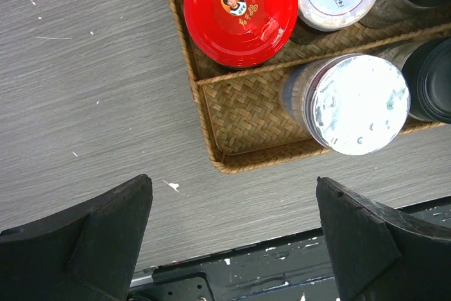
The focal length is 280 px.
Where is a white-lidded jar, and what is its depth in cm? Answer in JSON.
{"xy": [344, 95], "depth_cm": 15.2}
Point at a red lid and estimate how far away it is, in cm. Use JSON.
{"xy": [240, 34], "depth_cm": 15.9}
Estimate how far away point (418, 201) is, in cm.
32.7
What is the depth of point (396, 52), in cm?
22.6
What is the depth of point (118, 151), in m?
0.32
